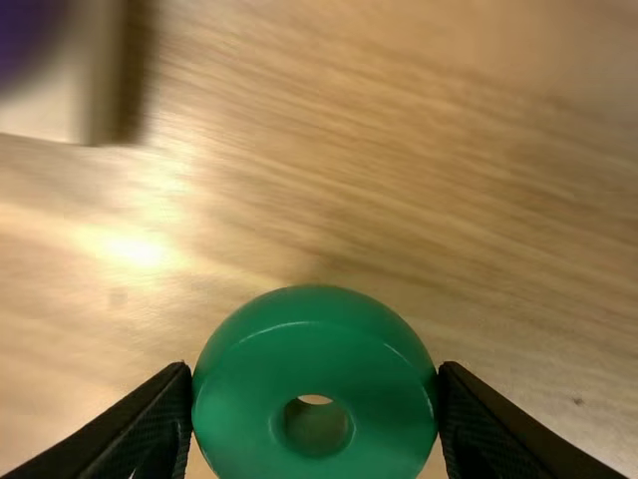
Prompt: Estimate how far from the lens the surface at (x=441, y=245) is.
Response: 12.6 centimetres from the camera.

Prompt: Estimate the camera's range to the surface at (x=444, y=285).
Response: That's 12.9 centimetres.

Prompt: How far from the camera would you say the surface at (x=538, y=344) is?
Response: Roughly 13.2 centimetres from the viewpoint.

